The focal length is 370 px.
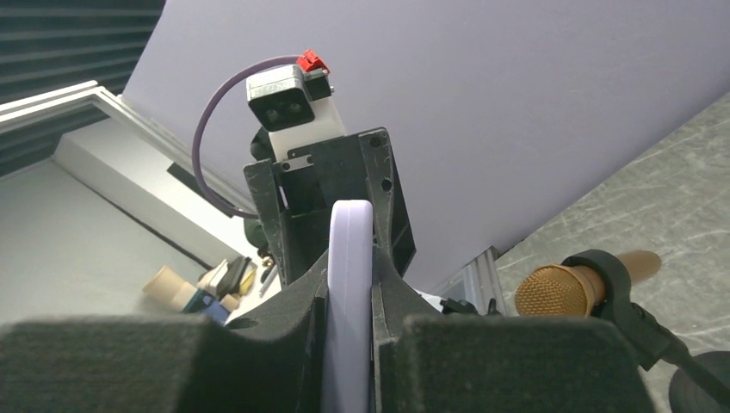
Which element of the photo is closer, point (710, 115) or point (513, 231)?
point (710, 115)

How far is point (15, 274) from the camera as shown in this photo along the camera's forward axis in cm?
241.1

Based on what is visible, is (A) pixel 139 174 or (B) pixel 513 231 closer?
(B) pixel 513 231

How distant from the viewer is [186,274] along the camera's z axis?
316.6 cm

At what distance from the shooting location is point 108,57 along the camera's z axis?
9.113ft

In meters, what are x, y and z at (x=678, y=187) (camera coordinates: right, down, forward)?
(0.493, -0.028, 0.593)

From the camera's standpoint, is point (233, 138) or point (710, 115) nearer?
point (710, 115)

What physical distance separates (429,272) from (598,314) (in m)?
0.654

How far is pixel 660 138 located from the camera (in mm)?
715

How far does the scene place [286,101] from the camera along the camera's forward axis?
10.64 inches

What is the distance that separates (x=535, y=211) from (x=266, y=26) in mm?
678

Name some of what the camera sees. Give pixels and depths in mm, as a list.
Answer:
- gold-headed microphone [559, 291]: 260 mm

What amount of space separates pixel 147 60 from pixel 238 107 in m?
0.208

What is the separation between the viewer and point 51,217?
276.4cm

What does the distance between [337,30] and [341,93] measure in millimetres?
117

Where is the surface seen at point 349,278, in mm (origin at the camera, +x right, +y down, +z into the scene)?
(-6, 20, 100)

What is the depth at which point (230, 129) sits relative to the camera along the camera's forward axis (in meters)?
0.817

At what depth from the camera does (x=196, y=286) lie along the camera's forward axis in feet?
9.808
